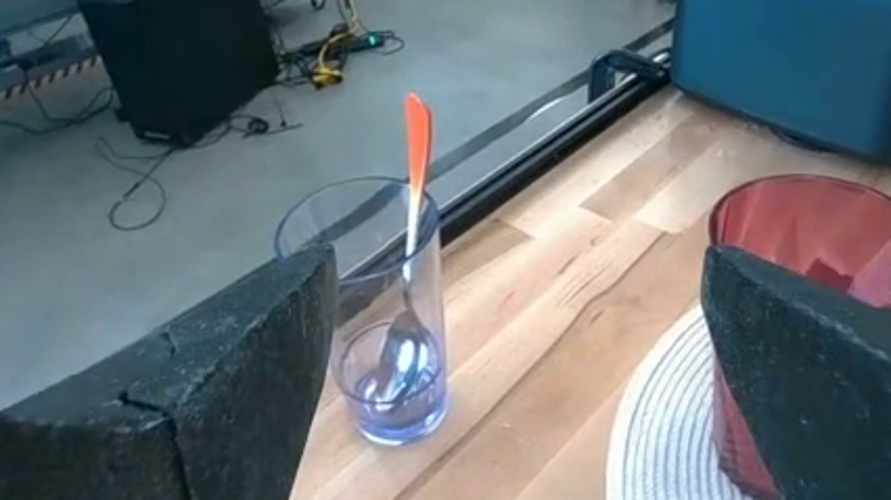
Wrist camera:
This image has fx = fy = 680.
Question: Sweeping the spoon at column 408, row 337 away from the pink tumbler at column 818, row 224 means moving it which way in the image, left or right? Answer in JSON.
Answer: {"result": "left"}

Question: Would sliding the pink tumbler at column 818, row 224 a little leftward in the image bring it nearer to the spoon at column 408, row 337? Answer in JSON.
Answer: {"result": "yes"}

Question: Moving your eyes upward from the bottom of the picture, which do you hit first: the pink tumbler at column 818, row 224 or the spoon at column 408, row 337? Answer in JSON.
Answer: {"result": "the spoon"}

